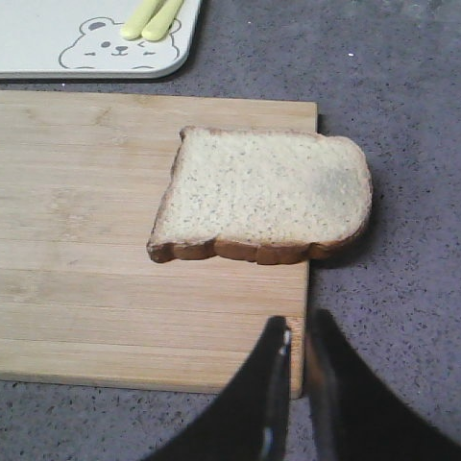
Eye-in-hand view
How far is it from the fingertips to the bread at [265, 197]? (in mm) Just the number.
203
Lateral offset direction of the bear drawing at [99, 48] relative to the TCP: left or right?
left
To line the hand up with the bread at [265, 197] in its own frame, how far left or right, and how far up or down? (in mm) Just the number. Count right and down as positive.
-23, 25
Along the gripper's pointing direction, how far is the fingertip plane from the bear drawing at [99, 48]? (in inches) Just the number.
15.6
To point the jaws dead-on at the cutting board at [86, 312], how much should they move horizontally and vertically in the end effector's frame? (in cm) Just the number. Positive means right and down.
-12.6, 7.9
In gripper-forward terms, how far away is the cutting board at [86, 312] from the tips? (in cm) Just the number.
14.5
